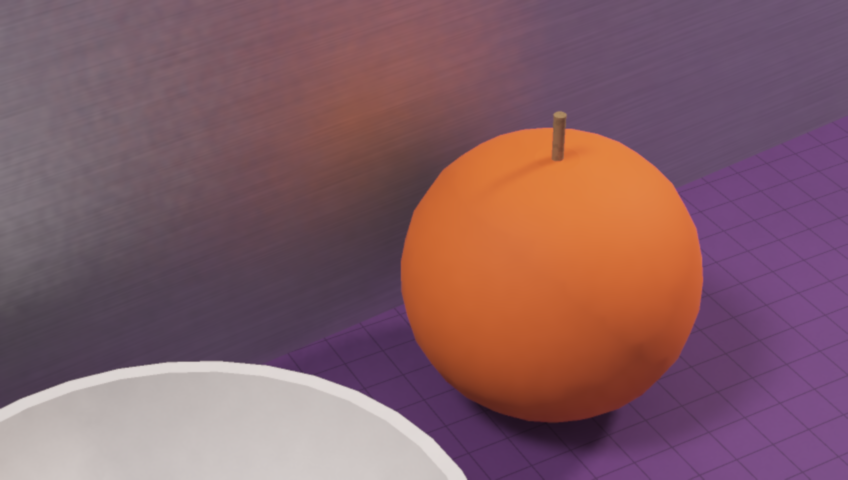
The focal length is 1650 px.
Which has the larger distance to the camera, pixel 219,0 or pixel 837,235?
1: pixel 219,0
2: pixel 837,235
2: pixel 837,235

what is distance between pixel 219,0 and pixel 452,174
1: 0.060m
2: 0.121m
1: 0.060m

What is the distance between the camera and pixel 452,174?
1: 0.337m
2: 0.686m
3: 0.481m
1: 0.337m

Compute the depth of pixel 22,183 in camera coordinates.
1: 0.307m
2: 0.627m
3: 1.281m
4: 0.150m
1: 0.307m

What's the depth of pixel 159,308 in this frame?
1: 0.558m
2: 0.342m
2: 0.342m

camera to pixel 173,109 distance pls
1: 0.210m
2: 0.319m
2: 0.319m

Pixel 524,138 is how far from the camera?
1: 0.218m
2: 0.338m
2: 0.338m

